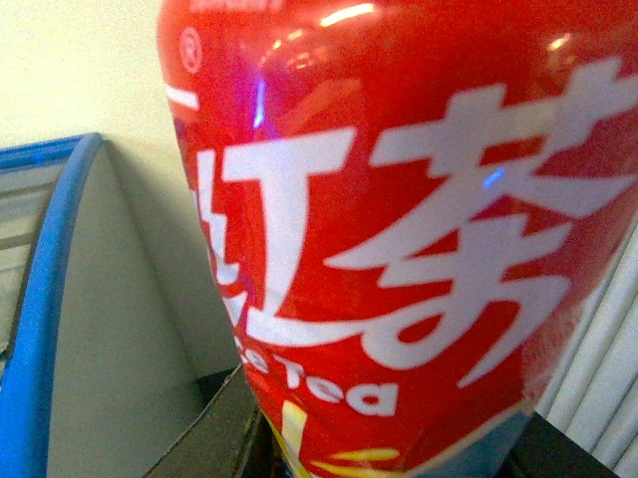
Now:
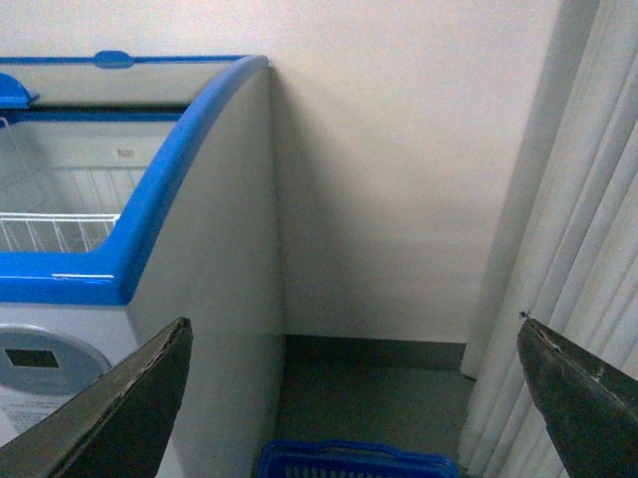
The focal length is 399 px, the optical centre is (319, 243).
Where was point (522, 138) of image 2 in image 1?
hidden
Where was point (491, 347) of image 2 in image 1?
hidden
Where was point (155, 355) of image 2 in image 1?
on the gripper
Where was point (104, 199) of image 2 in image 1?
out of view
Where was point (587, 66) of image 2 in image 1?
hidden
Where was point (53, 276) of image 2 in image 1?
out of view
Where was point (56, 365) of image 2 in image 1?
out of view
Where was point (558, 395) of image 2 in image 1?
on the gripper
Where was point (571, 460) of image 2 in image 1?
on the gripper
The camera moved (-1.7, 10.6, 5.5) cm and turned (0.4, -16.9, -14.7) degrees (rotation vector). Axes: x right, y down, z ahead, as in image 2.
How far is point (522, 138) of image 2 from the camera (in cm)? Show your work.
Match in image 1: hidden, so can't triangulate
Estimated depth ≈ 70.5 cm
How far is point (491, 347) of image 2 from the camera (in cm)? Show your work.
Match in image 1: hidden, so can't triangulate
Estimated depth ≈ 78.4 cm
